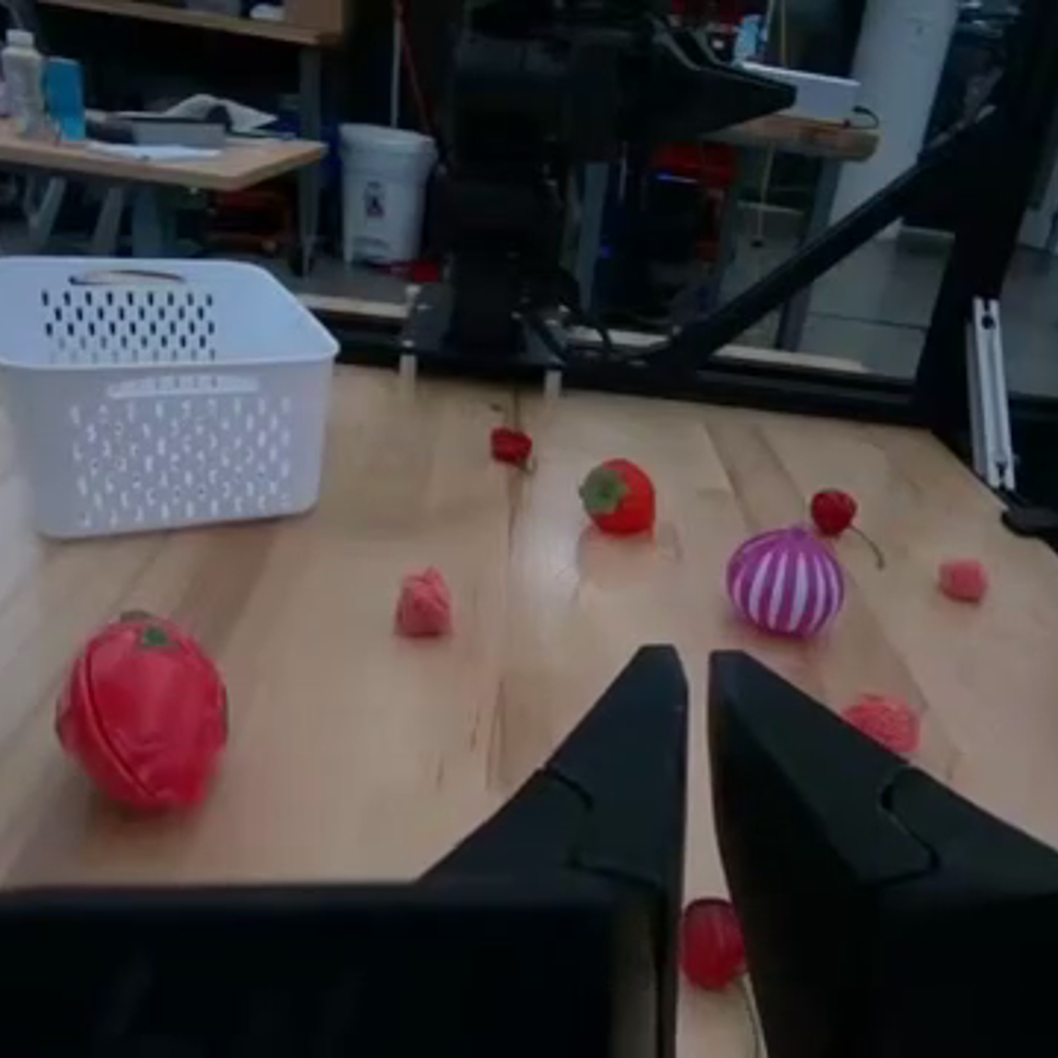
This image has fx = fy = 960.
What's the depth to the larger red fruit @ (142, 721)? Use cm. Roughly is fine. Around 28 cm.
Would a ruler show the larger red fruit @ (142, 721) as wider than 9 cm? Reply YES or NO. NO
